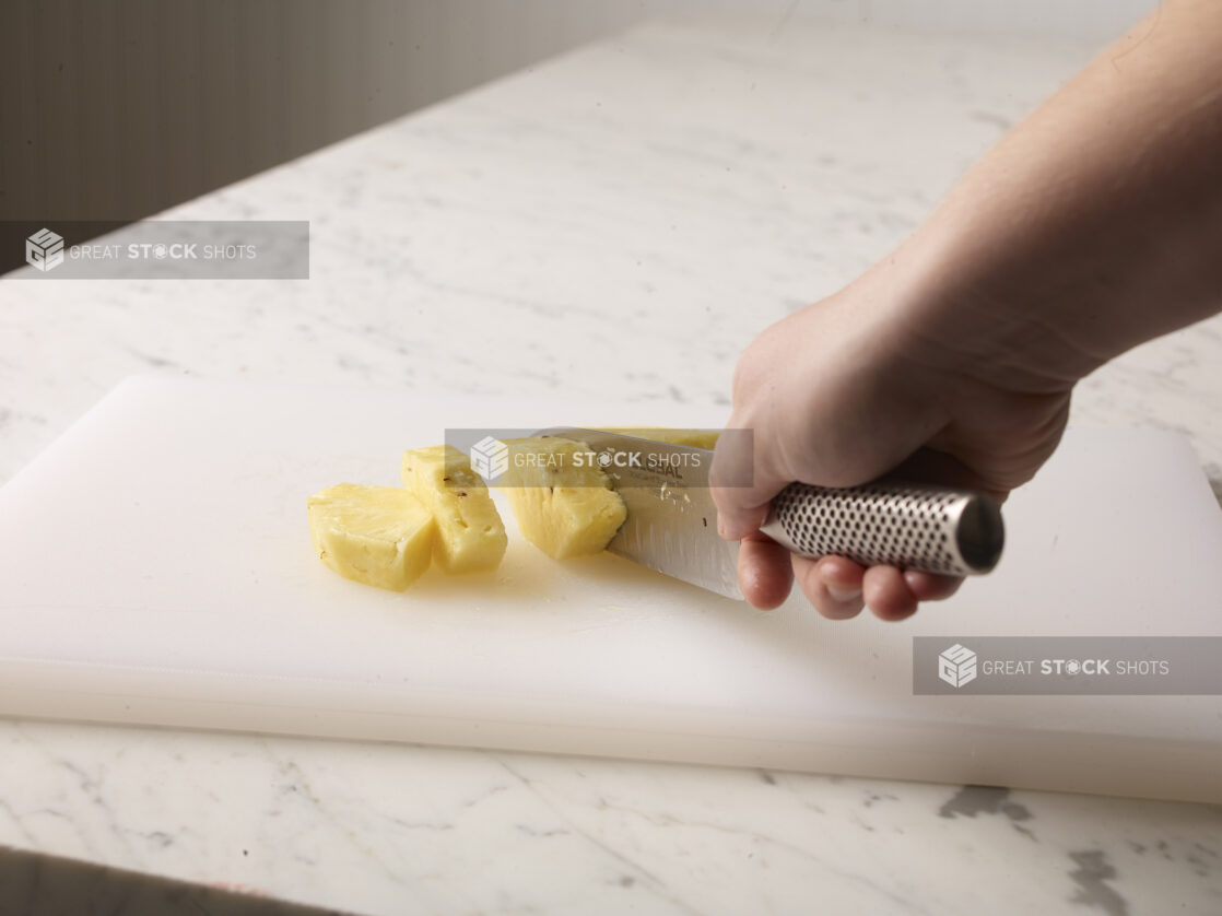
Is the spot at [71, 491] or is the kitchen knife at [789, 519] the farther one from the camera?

The spot at [71, 491]

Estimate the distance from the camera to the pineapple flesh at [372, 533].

88 cm

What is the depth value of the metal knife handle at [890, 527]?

75 cm

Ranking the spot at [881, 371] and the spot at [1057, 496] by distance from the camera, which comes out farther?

The spot at [1057, 496]

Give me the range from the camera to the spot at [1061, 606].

91 cm

